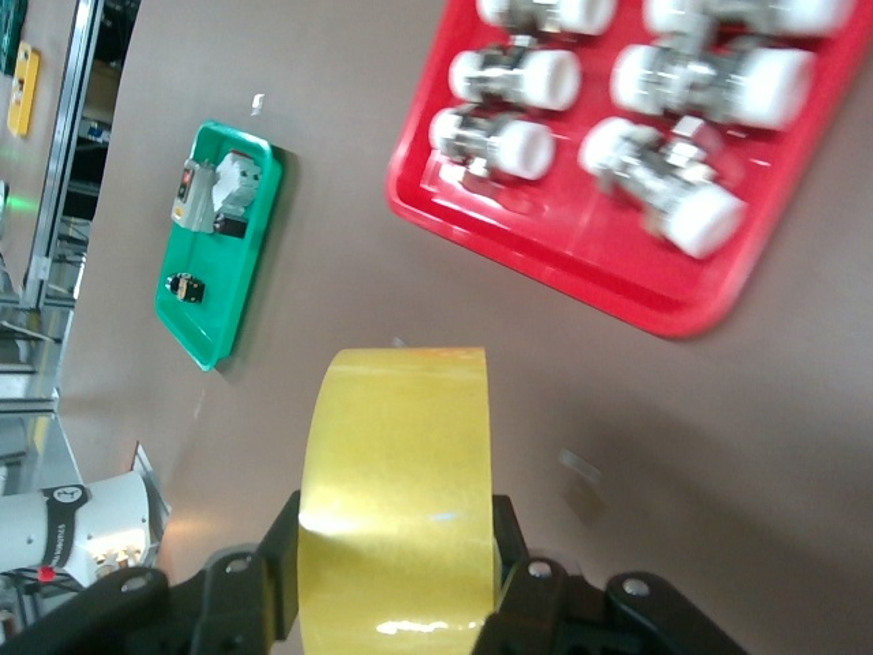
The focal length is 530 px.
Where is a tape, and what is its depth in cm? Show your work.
Location: (396, 549)
Edge pixels: (302, 502), (490, 502)
Span in pixels = 490 - 302 = 188 px
Real span: about 4.7 cm
Depth = focal length * real span / span in pixels = 530 * 4.7 / 188 = 13.2 cm
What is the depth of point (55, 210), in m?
1.750
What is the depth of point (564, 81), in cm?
39.6
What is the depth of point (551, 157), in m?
0.422
